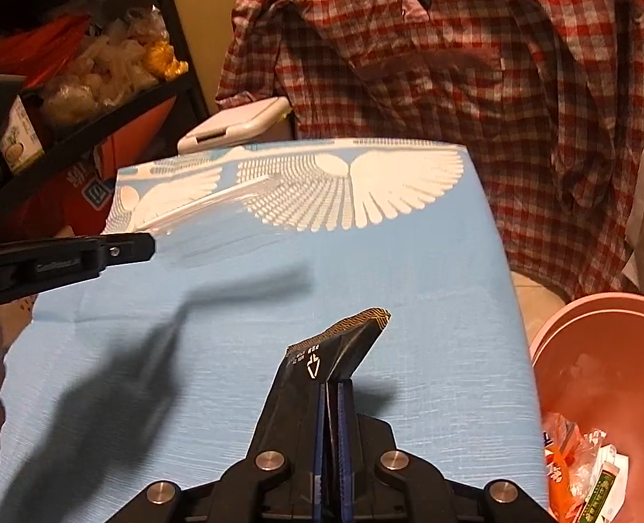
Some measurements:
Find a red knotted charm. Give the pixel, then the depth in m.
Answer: I can't spot any red knotted charm.
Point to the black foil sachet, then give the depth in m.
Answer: column 331, row 351, 0.12 metres
